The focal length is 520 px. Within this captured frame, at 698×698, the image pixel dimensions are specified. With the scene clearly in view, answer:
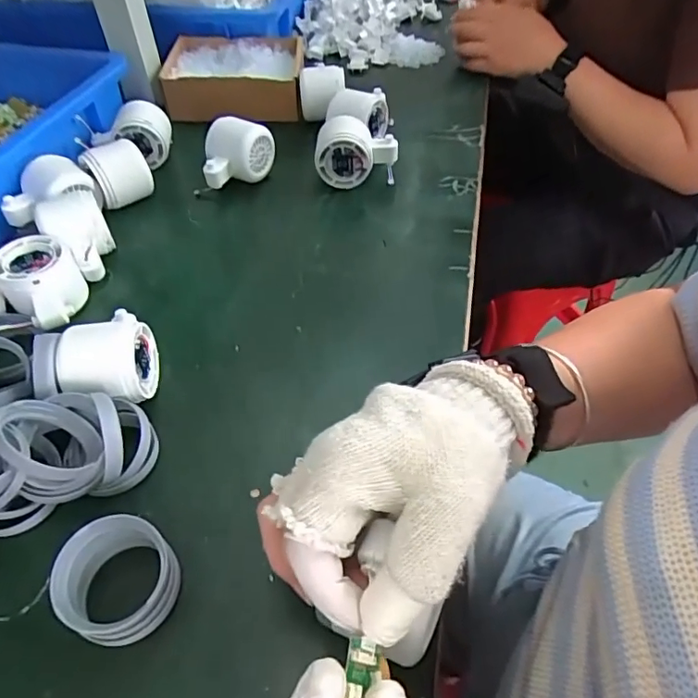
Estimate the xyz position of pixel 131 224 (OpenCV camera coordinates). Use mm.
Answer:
(-226, -130, 541)

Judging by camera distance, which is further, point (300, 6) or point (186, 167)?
point (300, 6)

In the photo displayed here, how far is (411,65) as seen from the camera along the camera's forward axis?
782mm

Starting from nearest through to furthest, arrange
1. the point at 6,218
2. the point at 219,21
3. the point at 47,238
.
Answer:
the point at 47,238
the point at 6,218
the point at 219,21

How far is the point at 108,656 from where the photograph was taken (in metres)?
0.277

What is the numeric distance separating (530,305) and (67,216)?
2.703ft

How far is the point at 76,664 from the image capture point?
0.276m

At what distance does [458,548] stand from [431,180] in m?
0.450

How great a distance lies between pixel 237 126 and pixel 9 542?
431 millimetres

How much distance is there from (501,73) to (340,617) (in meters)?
0.733

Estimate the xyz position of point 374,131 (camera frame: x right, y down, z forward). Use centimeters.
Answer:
(2.9, -25.0, 59.9)

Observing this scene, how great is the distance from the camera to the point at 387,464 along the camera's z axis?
0.716 ft

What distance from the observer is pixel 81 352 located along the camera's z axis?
1.184 ft

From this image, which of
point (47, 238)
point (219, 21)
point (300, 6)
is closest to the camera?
point (47, 238)

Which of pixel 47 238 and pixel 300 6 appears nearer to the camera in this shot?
pixel 47 238

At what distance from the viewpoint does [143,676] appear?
0.273 meters

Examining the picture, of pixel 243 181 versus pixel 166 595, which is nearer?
pixel 166 595

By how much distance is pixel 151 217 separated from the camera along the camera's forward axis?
554 millimetres

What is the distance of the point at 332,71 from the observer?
0.624 meters

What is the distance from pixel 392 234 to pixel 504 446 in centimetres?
31.1

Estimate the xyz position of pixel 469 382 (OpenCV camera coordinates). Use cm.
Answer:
(5.8, 1.6, 25.0)

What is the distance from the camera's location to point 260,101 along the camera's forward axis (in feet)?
2.143

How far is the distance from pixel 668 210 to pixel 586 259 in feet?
0.458
